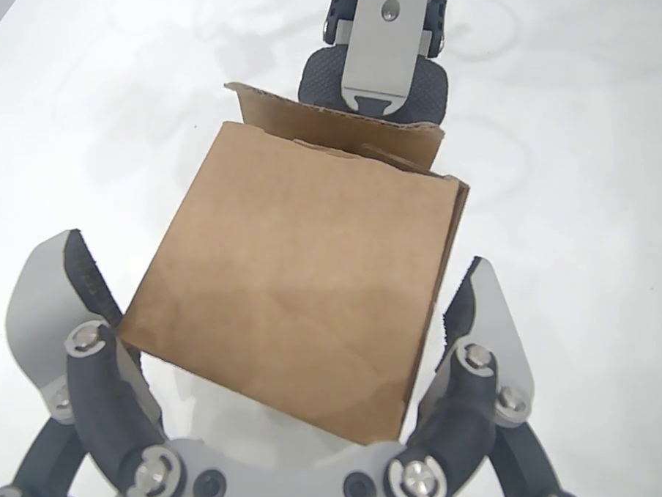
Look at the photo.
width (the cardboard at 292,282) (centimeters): 8
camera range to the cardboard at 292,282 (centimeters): 10
